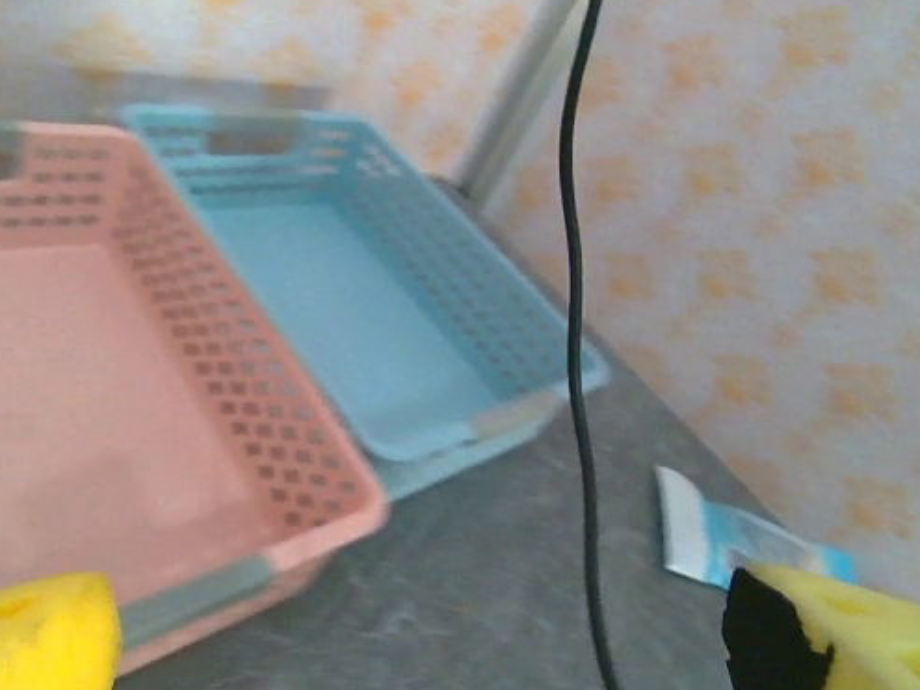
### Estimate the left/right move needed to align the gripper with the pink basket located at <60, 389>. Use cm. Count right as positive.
-18.9

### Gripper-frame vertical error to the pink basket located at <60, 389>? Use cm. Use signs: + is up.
-12.1

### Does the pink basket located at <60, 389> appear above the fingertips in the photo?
yes

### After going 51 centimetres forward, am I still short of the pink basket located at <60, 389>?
no

